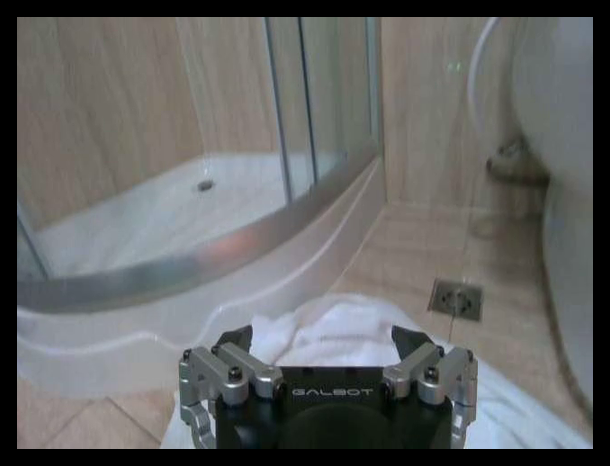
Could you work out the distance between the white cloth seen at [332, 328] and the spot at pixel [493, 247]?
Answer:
0.471 m
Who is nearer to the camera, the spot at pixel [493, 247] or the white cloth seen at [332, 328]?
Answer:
the white cloth seen at [332, 328]
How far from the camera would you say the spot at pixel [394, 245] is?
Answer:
0.796 m
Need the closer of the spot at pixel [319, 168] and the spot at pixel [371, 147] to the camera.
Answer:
the spot at pixel [319, 168]
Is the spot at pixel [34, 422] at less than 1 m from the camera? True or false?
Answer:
true
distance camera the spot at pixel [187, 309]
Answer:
0.559 m
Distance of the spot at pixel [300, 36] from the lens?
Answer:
0.583 m
